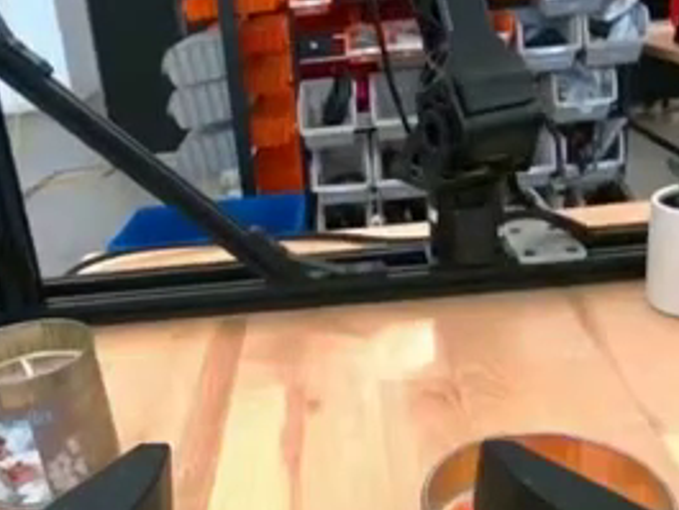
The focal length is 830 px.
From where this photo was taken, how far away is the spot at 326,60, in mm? 2351
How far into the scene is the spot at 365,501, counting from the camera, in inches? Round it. 16
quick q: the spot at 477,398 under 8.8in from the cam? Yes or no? No.
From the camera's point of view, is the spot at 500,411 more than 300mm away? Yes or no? Yes.
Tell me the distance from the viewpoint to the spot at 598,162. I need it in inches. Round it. 87
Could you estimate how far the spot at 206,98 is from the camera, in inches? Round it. 104
